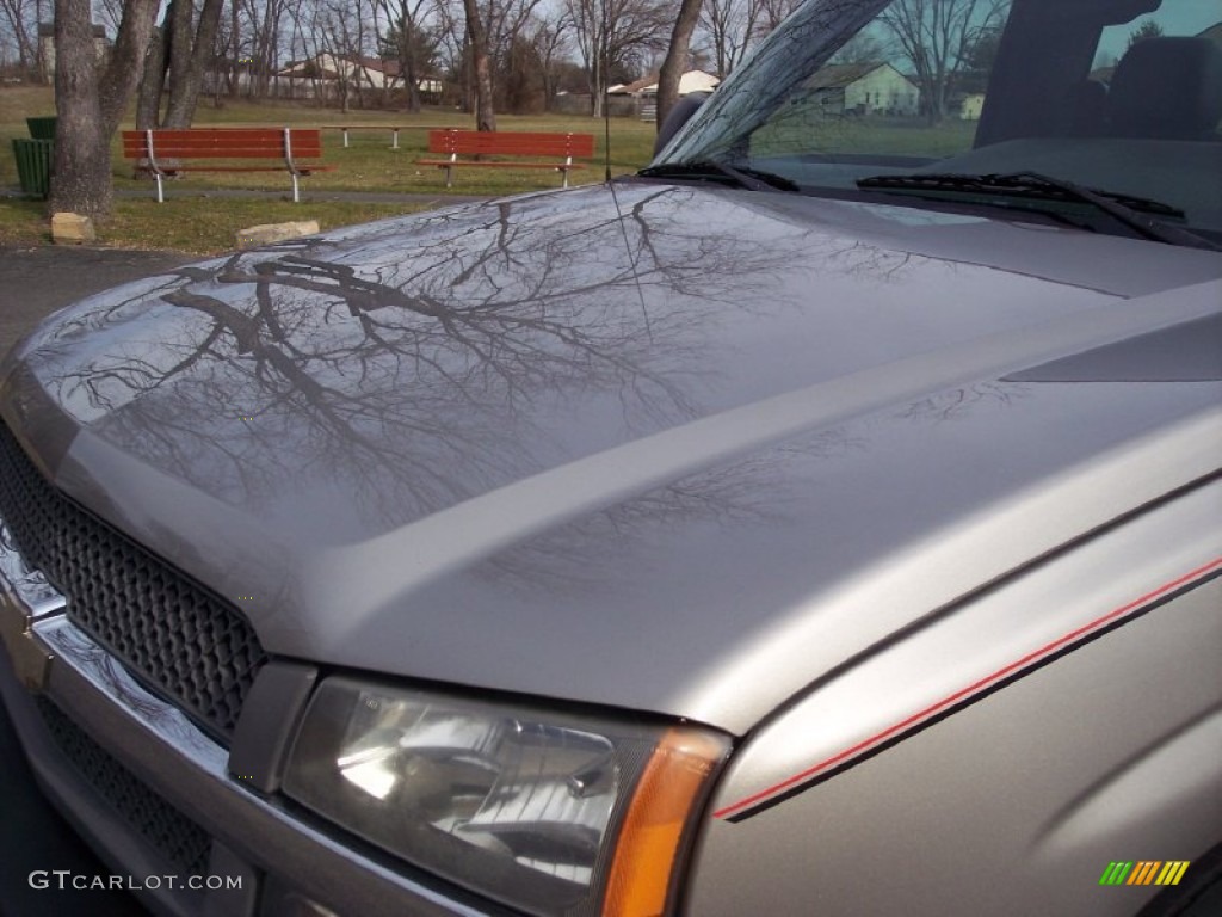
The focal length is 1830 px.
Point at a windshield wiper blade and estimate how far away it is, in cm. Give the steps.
Pixel: (721, 174)
Endpoints: (637, 172), (797, 184)
Size in the image = √((797 - 637)² + (184 - 172)²) = 160 px
Real size ≈ 42.3 cm
Distance from the camera = focal length × real size / size in the image = 1830 × 42.3 / 160 = 483.8 cm
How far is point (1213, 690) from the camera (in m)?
3.64
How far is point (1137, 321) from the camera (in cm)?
394.8
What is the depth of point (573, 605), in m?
3.55
